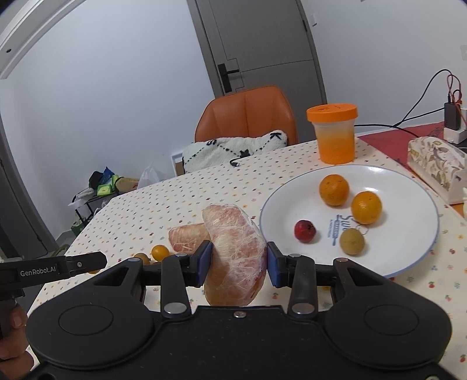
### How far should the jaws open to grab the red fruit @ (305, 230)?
0.026 meters.

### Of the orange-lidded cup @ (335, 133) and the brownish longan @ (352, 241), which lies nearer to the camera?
The brownish longan.

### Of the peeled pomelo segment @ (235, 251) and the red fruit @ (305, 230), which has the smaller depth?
The peeled pomelo segment.

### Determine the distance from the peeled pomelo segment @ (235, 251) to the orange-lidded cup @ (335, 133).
0.328 meters.

